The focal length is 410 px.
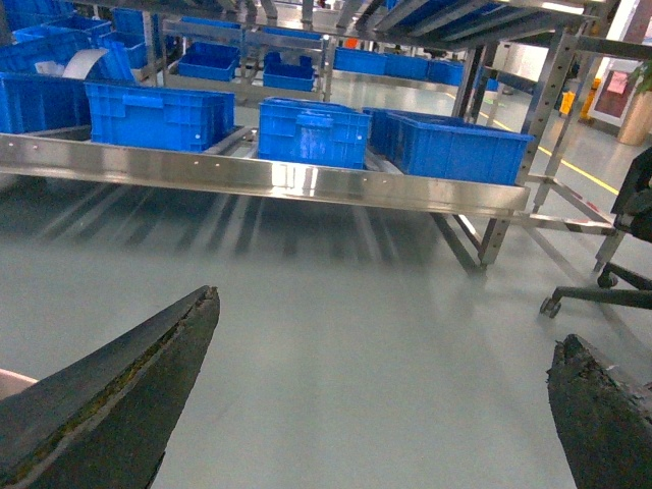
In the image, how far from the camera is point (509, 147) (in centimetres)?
122.6

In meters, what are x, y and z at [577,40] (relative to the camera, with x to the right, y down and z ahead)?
(0.684, -0.603, 1.134)

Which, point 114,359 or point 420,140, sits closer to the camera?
point 114,359

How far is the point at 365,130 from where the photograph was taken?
3.882 ft

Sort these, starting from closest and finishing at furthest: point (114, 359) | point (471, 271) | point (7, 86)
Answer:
1. point (114, 359)
2. point (7, 86)
3. point (471, 271)

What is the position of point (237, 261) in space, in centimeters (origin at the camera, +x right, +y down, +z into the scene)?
(-36.5, 3.1, 152.8)

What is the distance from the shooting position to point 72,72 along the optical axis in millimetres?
1330

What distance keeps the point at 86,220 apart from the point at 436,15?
154.2cm

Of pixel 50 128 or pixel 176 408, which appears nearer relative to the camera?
pixel 176 408

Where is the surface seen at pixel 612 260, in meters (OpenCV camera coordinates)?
(1.232, 0.031, 1.783)

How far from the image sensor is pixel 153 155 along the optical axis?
1106 millimetres

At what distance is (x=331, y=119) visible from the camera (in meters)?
1.180

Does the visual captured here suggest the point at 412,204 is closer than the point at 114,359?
No

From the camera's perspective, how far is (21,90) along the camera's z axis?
1048 millimetres

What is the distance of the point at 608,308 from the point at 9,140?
1921mm

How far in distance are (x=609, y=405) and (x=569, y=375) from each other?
0.045ft

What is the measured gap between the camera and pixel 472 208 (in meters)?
1.229

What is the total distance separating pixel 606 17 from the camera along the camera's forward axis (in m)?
1.114

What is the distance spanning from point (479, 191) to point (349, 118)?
0.437 meters

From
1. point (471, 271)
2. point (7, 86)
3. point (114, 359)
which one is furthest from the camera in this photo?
point (471, 271)

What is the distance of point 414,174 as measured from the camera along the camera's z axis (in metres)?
1.237

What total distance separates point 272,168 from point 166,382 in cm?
109.0

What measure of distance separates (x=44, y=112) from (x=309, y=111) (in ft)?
2.370
